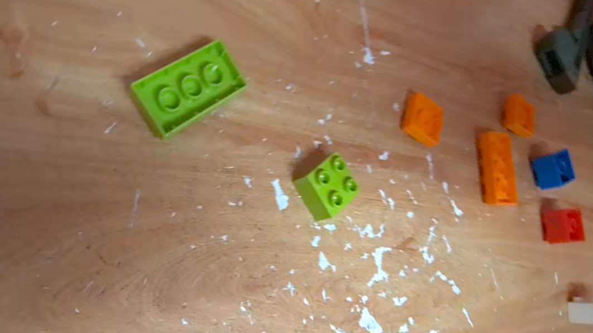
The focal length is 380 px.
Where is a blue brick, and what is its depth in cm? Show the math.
Pixel: (554, 171)
Opposite edges: (534, 177), (572, 164)
Size in pixels = sqrt((572 - 534)**2 + (177 - 164)**2) = 40 px
Physical size ~ 4.0 cm
Depth = focal length * physical size / size in pixels = 380 * 4.0 / 40 = 38.0 cm
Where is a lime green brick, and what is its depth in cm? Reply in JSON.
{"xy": [193, 86], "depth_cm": 22.6}
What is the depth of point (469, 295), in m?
0.33
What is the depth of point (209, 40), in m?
0.24
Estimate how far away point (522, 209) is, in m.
0.38
